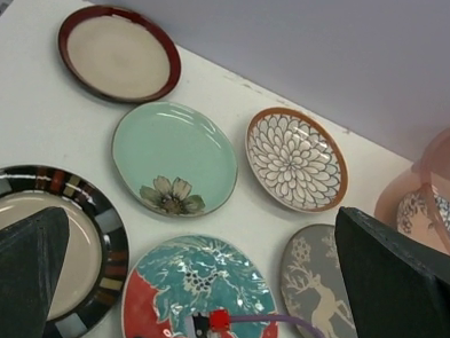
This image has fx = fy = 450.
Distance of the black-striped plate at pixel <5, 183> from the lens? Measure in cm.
53.1 centimetres
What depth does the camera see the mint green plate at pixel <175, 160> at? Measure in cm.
67.2 centimetres
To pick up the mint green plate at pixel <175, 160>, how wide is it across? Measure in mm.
193 millimetres
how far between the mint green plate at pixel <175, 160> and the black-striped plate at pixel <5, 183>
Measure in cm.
23.9 centimetres
